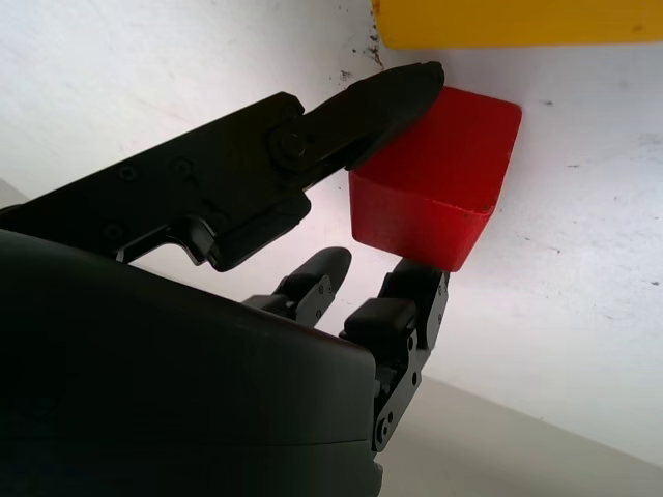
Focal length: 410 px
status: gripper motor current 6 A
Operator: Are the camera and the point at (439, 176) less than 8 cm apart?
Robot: no
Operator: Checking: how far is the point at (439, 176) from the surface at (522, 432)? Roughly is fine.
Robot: 74 cm
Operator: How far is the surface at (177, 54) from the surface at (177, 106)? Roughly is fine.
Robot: 4 cm
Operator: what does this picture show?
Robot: it shows a black robot hand gripping a red block above a white surface.
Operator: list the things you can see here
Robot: black robot fingers, red block, yellow object, white surface
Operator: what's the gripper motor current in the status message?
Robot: the gripper motor current is 6 A.
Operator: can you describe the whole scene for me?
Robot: a black robotic hand with jointed fingers reaches in from the left and holds a red block over a white, slightly scuffed surface. part of a yellow object shows at the top right edge.
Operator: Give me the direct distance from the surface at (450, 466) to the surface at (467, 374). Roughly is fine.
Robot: 39 cm
